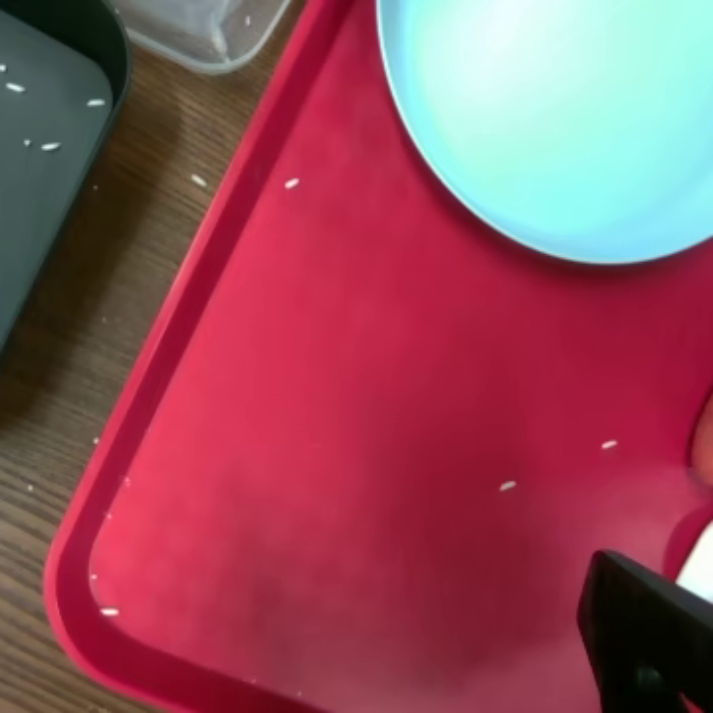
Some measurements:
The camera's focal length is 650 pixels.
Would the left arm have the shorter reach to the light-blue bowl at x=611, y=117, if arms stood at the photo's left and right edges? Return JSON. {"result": "no"}
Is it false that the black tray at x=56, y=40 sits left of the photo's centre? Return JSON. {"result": "no"}
